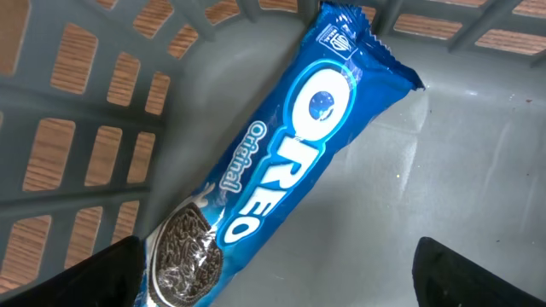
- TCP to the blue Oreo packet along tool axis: 3cm
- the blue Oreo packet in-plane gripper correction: Right: 3cm, up: 5cm
